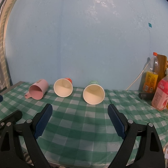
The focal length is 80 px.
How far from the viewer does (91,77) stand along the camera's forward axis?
446 millimetres

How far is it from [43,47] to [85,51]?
252mm

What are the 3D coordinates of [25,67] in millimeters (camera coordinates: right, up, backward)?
(-409, 120, -446)

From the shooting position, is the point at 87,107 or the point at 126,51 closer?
the point at 87,107

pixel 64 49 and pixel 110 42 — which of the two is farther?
pixel 64 49

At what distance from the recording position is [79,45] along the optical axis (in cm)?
38.5

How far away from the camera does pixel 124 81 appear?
17.29 inches

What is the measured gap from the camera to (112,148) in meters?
0.139

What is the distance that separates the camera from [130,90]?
0.445 metres

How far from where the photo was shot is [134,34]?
1.076ft

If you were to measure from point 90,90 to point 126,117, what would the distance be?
19.6 cm

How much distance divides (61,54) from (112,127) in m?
0.416

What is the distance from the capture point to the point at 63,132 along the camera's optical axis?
0.185 metres

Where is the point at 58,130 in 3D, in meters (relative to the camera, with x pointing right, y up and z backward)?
(-0.072, -0.132, -0.190)

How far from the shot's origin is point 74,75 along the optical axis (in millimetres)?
449

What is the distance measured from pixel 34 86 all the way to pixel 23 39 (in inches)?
14.94
